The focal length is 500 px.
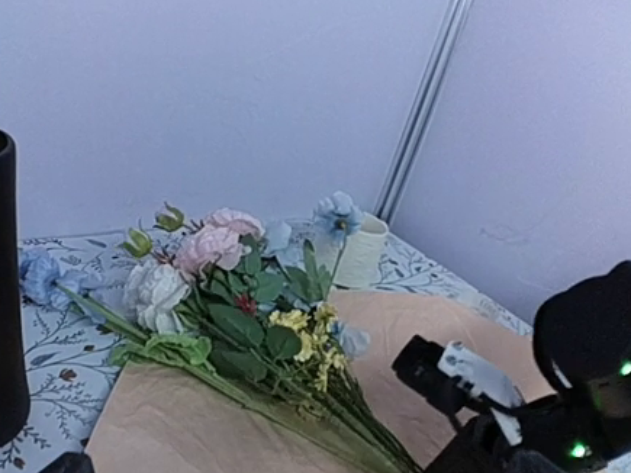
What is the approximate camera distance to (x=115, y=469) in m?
0.298

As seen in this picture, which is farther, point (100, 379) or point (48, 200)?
point (48, 200)

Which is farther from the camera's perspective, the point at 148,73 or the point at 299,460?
the point at 148,73

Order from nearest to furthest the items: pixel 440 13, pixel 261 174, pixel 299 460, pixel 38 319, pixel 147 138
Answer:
pixel 299 460
pixel 38 319
pixel 147 138
pixel 261 174
pixel 440 13

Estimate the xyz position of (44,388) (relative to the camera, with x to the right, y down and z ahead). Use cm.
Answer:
(-21.9, 12.4, 34.7)

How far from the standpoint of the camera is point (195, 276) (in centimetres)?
43.2

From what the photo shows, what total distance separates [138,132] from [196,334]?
28.0 cm

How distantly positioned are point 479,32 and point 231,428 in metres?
0.795

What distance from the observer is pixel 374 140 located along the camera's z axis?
893 mm

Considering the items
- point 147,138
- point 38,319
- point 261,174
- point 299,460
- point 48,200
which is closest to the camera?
point 299,460

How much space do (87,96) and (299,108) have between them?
327mm

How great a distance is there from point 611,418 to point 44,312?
1.552 ft

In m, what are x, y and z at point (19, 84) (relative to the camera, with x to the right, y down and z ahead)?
(-0.307, -0.158, 0.435)

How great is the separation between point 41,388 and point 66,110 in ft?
0.991

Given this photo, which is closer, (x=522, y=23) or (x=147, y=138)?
(x=147, y=138)

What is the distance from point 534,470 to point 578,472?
0.228m

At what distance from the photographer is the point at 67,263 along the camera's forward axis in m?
0.514

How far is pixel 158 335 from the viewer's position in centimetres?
40.2

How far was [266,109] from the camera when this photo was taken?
68.6 centimetres

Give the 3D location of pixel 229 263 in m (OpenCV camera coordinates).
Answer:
(-0.078, 0.024, 0.446)

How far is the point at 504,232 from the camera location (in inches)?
33.26

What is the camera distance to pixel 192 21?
0.540 m

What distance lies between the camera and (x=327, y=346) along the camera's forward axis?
1.418 feet
